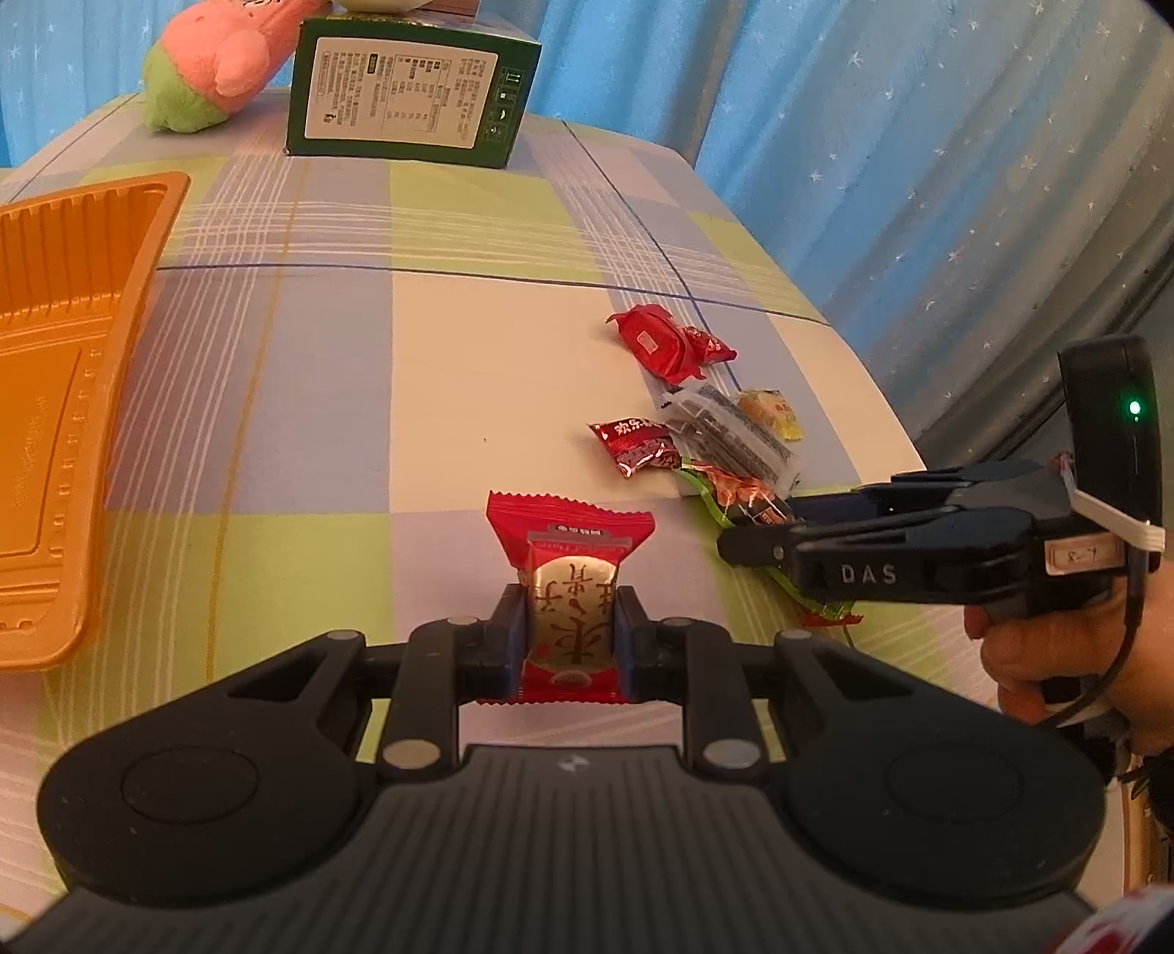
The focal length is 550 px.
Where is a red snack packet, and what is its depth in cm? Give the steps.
Location: (564, 548)
Opposite edges: (560, 701), (571, 501)
Size in the image = sqrt((571 - 560)^2 + (701 - 501)^2) = 200 px
Physical size: about 5.8 cm
Distance = focal length * physical size / size in the image = 550 * 5.8 / 200 = 15.9 cm
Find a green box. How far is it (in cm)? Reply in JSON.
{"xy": [434, 87], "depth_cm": 36.3}
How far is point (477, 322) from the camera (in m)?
0.305
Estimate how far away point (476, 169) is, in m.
0.432
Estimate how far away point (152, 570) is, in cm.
16.3
